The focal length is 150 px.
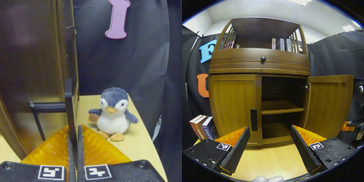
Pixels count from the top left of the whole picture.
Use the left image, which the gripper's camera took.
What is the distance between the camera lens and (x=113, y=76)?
3.044ft

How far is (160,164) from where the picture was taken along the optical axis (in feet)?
1.23

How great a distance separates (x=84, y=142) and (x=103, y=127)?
429 millimetres

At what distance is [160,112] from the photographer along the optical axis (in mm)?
991

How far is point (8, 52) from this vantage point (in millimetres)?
99

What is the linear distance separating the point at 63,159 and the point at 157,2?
1020 mm

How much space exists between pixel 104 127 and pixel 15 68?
1.509 ft

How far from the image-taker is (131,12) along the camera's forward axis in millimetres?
712

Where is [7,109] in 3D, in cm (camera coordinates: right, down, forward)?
(-6.6, 1.9, 9.9)

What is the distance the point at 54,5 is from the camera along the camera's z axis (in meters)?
0.24

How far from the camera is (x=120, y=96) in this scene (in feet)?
1.44

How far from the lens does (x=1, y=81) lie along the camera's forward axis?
0.09m

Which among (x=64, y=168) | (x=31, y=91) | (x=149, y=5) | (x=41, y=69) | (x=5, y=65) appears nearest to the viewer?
(x=64, y=168)

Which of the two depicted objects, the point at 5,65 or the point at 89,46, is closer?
the point at 5,65

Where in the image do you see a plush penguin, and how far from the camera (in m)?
(113, 114), 0.475 m

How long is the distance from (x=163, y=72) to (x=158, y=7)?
49.5 cm

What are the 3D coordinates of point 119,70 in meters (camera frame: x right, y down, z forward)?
(0.190, -0.150, 0.904)

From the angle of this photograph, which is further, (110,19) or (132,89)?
(132,89)
